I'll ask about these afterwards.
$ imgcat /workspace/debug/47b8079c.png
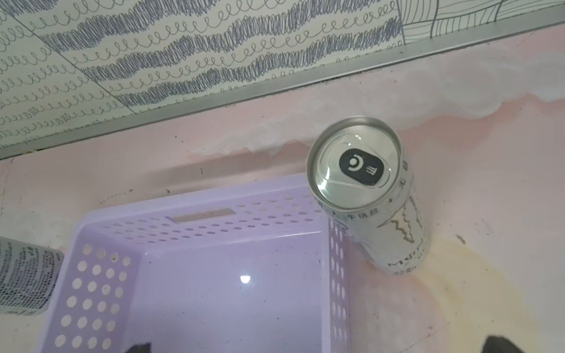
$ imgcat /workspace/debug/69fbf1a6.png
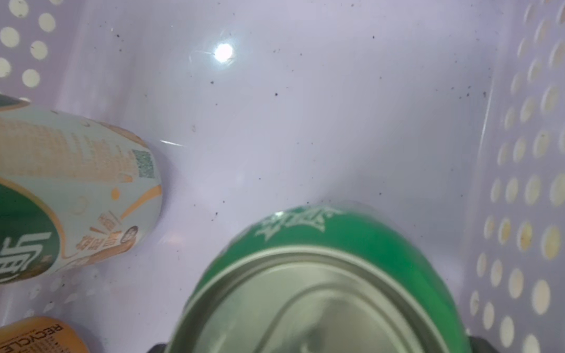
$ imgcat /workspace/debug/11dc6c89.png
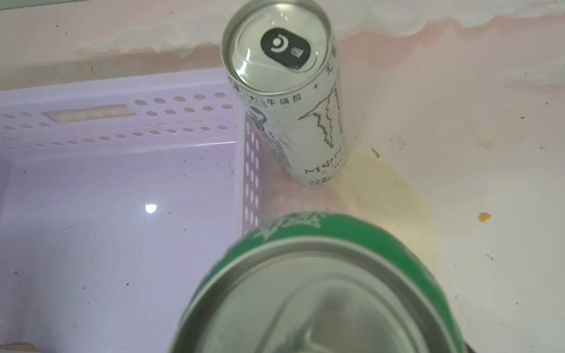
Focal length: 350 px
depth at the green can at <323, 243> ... 6.8 cm
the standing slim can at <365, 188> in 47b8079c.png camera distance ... 17.9 cm
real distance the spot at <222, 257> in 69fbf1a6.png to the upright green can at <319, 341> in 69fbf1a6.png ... 2.5 cm
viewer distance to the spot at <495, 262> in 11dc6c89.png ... 24.9 cm
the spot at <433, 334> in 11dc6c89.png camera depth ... 6.3 cm
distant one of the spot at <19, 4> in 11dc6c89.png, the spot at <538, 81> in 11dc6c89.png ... the spot at <19, 4> in 11dc6c89.png
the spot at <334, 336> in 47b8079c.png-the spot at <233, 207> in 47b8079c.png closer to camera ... the spot at <334, 336> in 47b8079c.png
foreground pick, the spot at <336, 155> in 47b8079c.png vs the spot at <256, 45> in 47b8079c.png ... the spot at <336, 155> in 47b8079c.png
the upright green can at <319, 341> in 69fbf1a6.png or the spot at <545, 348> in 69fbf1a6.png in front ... the upright green can at <319, 341> in 69fbf1a6.png
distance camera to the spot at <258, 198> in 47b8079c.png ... 29.1 cm
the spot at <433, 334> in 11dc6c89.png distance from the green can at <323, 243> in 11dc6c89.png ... 2.5 cm
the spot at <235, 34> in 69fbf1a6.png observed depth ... 19.6 cm
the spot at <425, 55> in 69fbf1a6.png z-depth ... 17.0 cm
